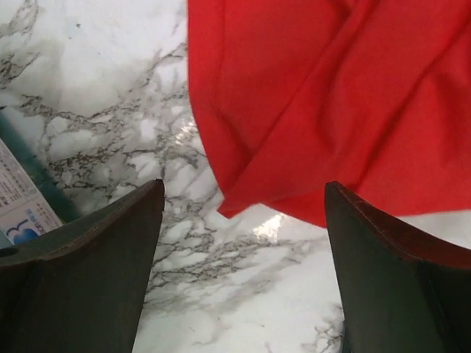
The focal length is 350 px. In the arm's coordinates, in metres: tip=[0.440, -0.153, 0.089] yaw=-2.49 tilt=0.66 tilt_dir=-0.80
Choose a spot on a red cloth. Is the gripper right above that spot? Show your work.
Red cloth: pixel (365, 59)
Where the gripper would land: (254, 159)
Offset right in the image ~ 0.059 m
Offset up in the image ~ 0.054 m
Image right, in the arm's axes = (cos(yaw), sin(yaw)) = (cos(-2.49), sin(-2.49)) = (-0.795, -0.606)
Image up, in the arm's axes = (-sin(yaw), cos(yaw)) = (0.606, -0.795)
Move = offset right * image right + offset up * image up = 0.059 * (-0.795, -0.606) + 0.054 * (0.606, -0.795) = (-0.014, -0.079) m
New position = tip + move = (0.440, -0.153) + (-0.014, -0.079) = (0.426, -0.232) m
Length of the move = sqrt((-0.014)**2 + (-0.079)**2) = 0.080 m
Lined up (within 0.02 m)? 0.080 >= 0.02, so no
